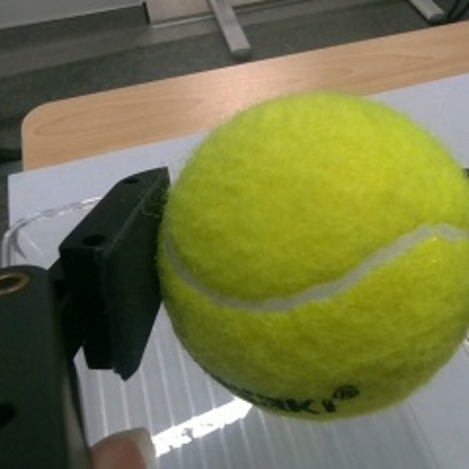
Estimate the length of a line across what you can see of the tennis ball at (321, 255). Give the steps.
True size ≈ 5.2 cm
Endpoints: (321, 94), (321, 419)
Apparent size = 419 − 94 = 325 px
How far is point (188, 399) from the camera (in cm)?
20.6
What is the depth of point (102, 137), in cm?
34.6
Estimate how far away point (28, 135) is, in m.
0.35
